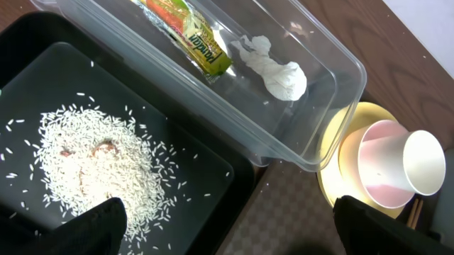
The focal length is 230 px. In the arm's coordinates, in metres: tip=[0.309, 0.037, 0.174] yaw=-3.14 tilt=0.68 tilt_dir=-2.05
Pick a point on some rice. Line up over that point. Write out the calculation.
Rice: at (100, 170)
Where the gripper would land: (172, 176)
Error right in the image ≈ -0.074 m
Error up in the image ≈ 0.007 m
Image right, in the arm's axes = (cos(yaw), sin(yaw)) = (cos(-3.14), sin(-3.14)) = (-1.000, -0.002)
Image up, in the arm's axes = (-sin(yaw), cos(yaw)) = (0.002, -1.000)
Move = error right · image right + error up · image up = -0.074 · (-1.000, -0.002) + 0.007 · (0.002, -1.000) = (0.074, -0.007) m
Target = tip + move = (0.309, 0.037) + (0.074, -0.007) = (0.383, 0.030) m
Distance to move = √(0.074² + (-0.007)²) = 0.074 m
Already lined up (within 0.02 m)? 0.074 ≥ 0.02, so no
